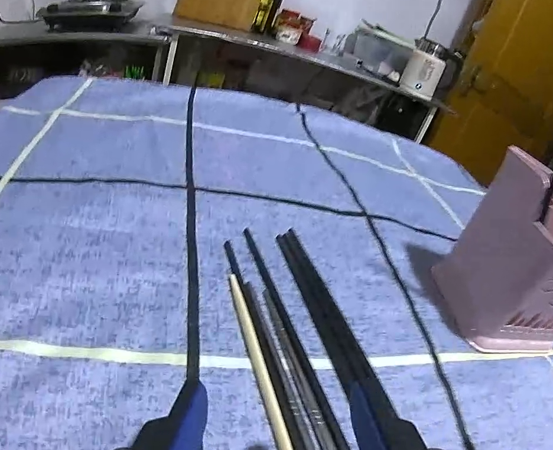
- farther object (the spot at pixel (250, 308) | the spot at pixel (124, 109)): The spot at pixel (124, 109).
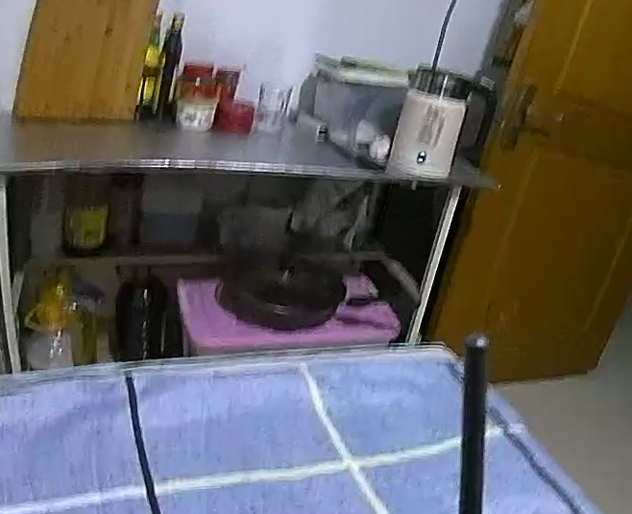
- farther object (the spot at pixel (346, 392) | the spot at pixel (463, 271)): The spot at pixel (463, 271).
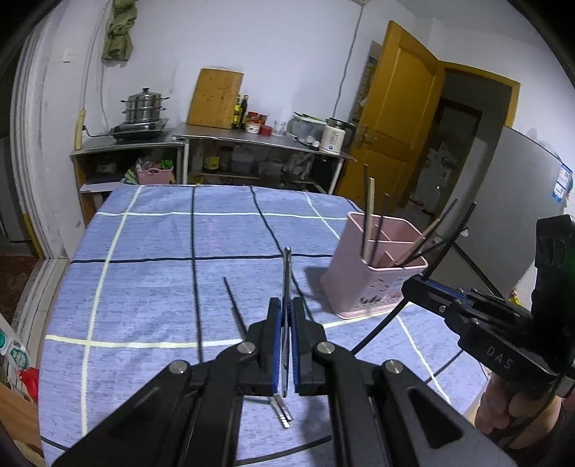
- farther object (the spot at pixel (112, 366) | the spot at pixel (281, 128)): The spot at pixel (281, 128).
